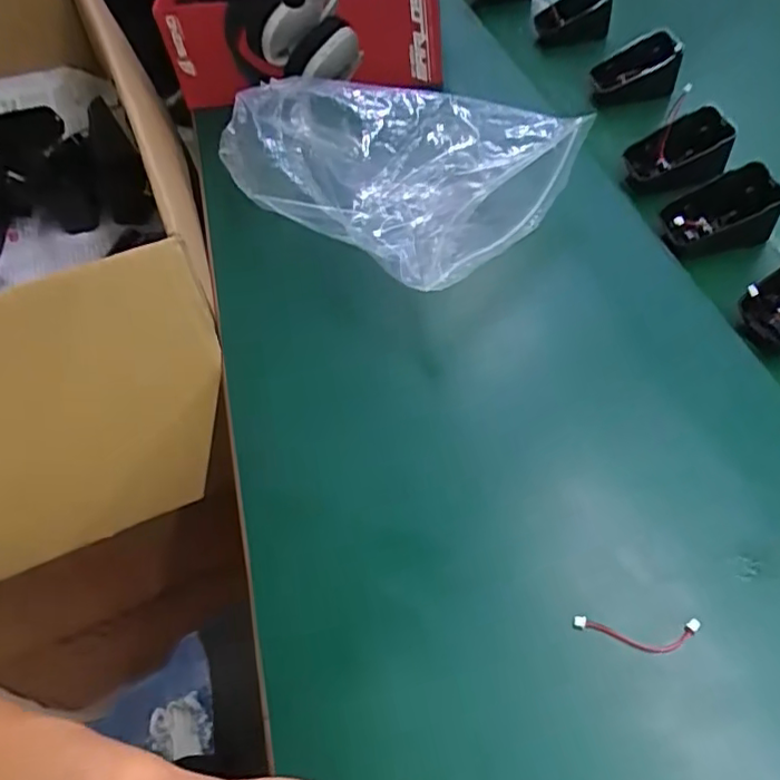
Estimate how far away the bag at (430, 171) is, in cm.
47.3
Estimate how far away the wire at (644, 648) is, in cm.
28.3
